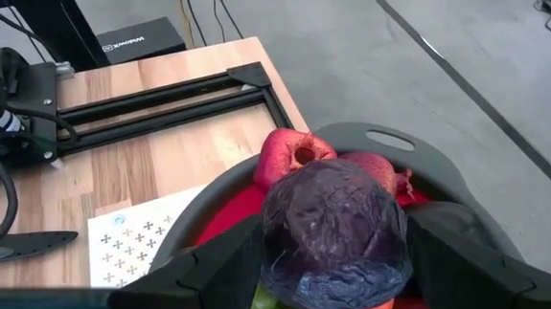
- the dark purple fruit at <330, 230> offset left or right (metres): left by 0.003
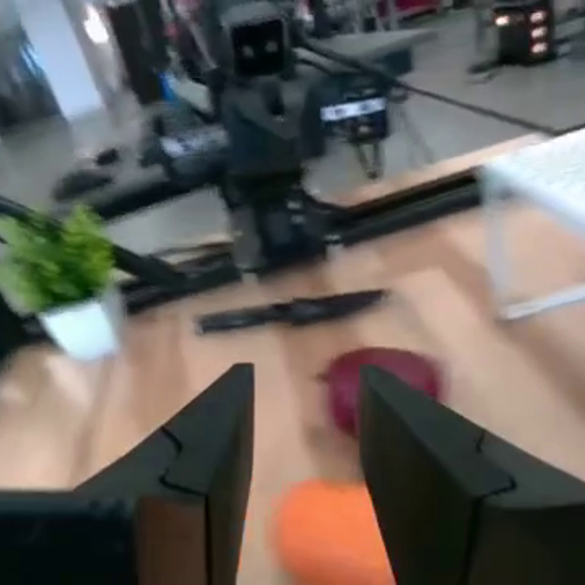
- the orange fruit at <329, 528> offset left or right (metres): right by 0.026
